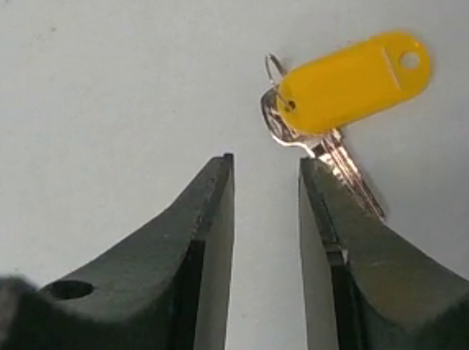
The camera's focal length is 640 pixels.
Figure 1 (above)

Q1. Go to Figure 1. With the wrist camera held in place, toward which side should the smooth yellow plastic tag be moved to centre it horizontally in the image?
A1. Left

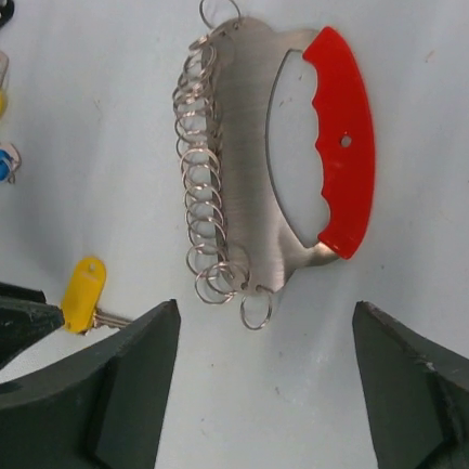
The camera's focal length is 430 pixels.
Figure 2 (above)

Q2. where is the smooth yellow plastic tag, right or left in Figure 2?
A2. Left

